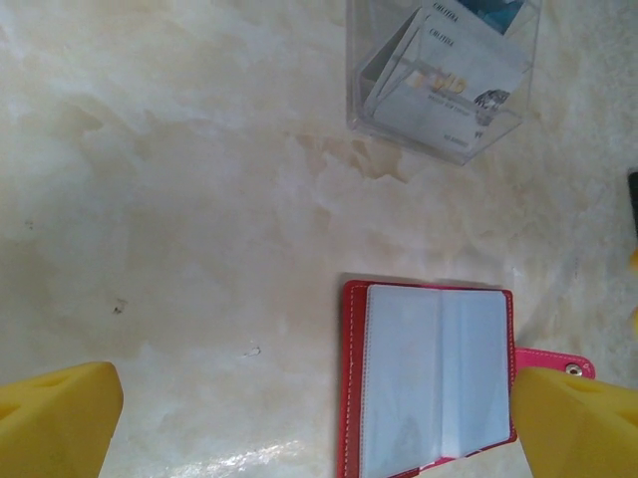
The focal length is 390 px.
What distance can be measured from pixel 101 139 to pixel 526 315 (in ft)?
1.018

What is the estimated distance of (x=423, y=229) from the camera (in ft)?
0.790

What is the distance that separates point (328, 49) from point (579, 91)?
1.173 feet

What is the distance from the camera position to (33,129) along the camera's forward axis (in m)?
0.127

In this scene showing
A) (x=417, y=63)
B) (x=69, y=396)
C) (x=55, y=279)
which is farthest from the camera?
(x=417, y=63)

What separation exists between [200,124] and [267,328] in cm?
9.1

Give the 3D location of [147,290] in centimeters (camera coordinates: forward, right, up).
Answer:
(14.4, -6.1, -1.8)

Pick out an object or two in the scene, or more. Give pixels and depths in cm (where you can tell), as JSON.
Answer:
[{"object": "silver-grey card", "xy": [449, 90], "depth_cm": 21.5}, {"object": "blue card", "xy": [493, 13]}, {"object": "clear plastic box", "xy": [399, 130]}]

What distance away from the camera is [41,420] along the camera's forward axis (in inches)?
2.70

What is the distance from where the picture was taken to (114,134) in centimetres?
14.2

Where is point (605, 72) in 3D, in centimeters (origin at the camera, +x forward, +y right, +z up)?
(47.7, 36.0, 20.9)

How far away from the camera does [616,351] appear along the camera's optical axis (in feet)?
1.354

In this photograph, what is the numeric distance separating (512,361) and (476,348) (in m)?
0.054

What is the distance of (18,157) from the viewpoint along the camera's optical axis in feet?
0.407

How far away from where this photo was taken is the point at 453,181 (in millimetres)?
263

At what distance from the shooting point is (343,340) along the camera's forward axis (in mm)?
191

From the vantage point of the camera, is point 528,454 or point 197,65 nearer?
point 528,454

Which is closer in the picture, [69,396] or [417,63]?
[69,396]
